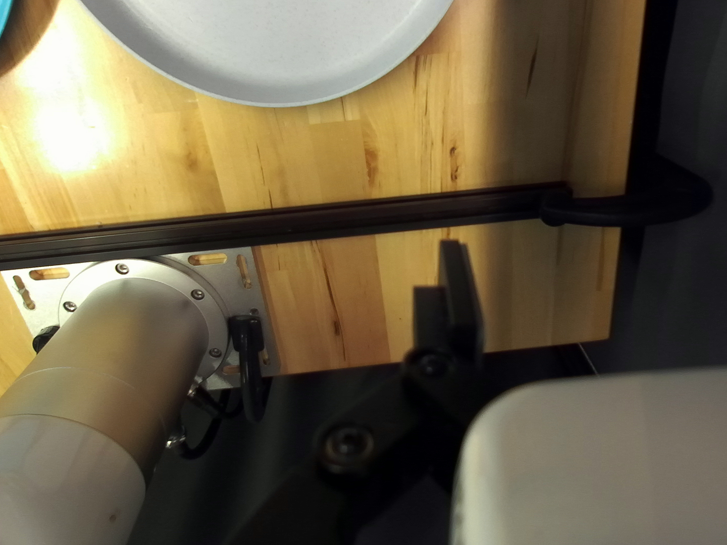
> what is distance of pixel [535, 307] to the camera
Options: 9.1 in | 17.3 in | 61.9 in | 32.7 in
17.3 in
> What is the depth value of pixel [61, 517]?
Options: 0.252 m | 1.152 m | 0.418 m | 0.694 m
0.252 m
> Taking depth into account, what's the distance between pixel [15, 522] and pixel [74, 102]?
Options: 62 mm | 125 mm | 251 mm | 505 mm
251 mm
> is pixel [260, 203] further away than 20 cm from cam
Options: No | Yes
Yes
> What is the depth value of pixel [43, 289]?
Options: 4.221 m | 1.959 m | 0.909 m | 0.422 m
0.422 m
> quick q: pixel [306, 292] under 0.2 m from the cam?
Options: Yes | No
No
